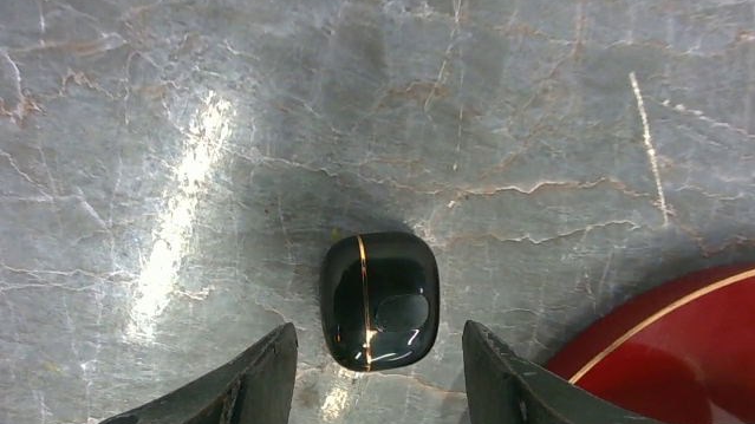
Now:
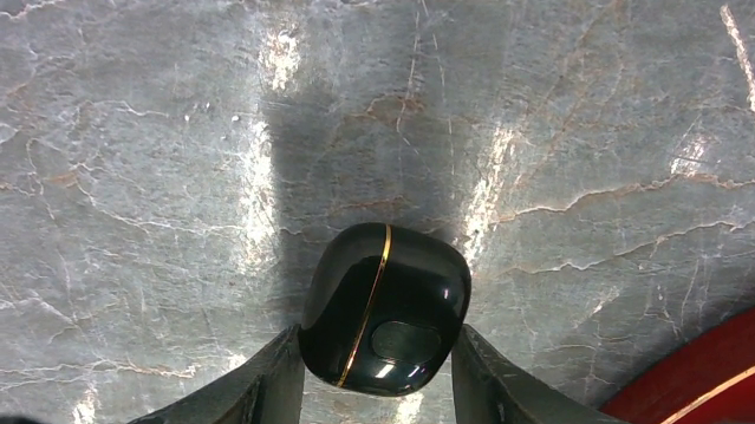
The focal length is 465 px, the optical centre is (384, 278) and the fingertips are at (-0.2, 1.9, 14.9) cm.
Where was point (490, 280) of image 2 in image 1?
[471, 242]
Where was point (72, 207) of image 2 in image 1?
[149, 116]
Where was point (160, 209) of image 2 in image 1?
[225, 133]
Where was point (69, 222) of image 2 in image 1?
[140, 129]
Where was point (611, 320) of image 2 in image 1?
[552, 290]
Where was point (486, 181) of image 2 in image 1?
[479, 159]
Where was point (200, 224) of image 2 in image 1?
[255, 153]
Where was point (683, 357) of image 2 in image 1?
[597, 328]
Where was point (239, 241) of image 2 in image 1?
[284, 174]
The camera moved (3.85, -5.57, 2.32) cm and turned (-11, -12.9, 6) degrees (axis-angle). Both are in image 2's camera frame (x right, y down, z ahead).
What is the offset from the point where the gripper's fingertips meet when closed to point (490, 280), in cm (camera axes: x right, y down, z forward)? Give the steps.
Match in image 1: (471, 242)
Lens distortion: small
Without the rotation = (471, 242) rotated by (11, 12.9, -6) degrees = (582, 127)
Disparity in y = 127 − 280 = -153 px
Pixels from centre = 127 − 278 = -151 px
Depth = (focal length × move down − pixels from centre × move ahead) ÷ disparity = (465 × (-5.57) − (-151) × 2.32) ÷ (-153) = (-2590.05 − (-350.32)) ÷ (-153) = -2239.73 ÷ (-153) = 14.6 cm
Right of the camera = (x − centre x) × depth ÷ focal length = (490 − 384) × 14.6 ÷ 465 = 3.3 cm
Down from the camera = (y − centre y) × depth ÷ focal length = (280 − 278) × 14.6 ÷ 465 = 0.1 cm
Offset = (right, down, depth) − fingertips = (3.3, 0.1, 14.6) − (-0.2, 1.9, 14.9) = (3.5, -1.8, -0.3) cm
Between the fingers? maybe
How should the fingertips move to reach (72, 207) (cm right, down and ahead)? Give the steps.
Match in image 1: (149, 116)
Lens distortion: small
Without the rotation = (149, 116) rotated by (11, 12.9, -6) degrees = (236, 48)
Disparity in x = 236 − 72 = 164 px
Pixels from centre = 236 − 384 = -148 px
Depth = (focal length × move right − pixels from centre × move ahead) ÷ disparity = (465 × 3.85 − (-148) × 2.32) ÷ 164 = (1790.25 − (-343.36)) ÷ 164 = 2133.61 ÷ 164 = 13.0 cm
Right of the camera ≈ -8.9 cm
Down from the camera ≈ -2.0 cm
Offset = (right, down, depth) − fingertips = (-8.9, -2.0, 13.0) − (-0.2, 1.9, 14.9) = (-8.7, -3.9, -1.9) cm
Between the fingers? no
